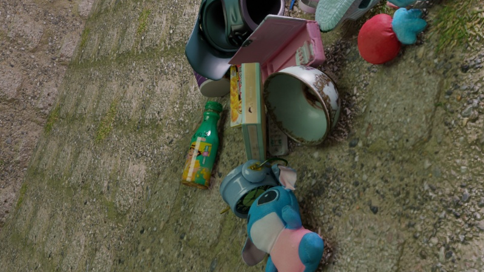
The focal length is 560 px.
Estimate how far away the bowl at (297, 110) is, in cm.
106.3
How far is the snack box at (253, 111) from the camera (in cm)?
114.9
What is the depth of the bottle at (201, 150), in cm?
135.8
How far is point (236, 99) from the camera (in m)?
1.308
